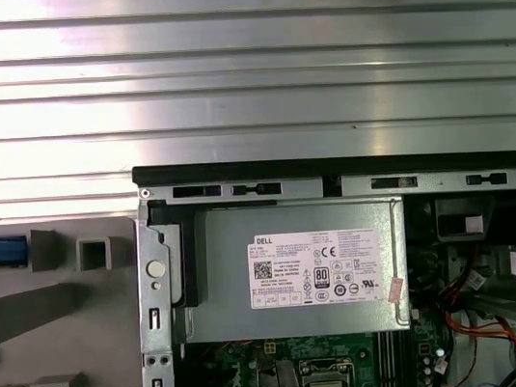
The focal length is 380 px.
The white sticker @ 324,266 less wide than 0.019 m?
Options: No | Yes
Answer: No
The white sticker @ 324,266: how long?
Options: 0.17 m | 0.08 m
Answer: 0.08 m
